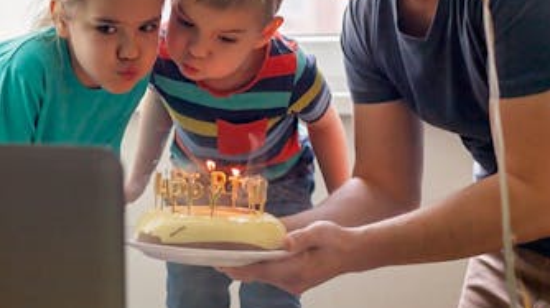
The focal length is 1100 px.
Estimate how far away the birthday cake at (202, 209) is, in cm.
146.6
